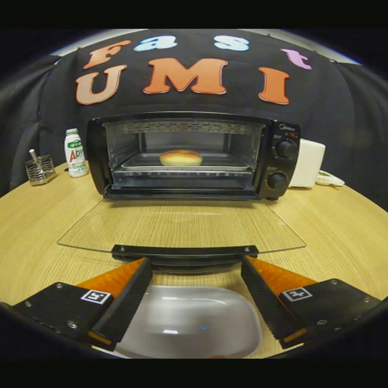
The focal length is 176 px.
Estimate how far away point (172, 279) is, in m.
0.17
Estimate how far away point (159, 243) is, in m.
0.22
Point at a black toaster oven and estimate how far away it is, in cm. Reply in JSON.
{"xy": [283, 161], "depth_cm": 26.2}
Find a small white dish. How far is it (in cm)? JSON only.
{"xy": [329, 179], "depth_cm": 48.7}
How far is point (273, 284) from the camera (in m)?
0.09
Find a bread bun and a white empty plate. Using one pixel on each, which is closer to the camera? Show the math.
Bread bun: pixel (180, 157), depth ≈ 30.4 cm
White empty plate: pixel (191, 323), depth ≈ 11.9 cm
Compare the depths: 11.9 < 30.4
Answer: white empty plate
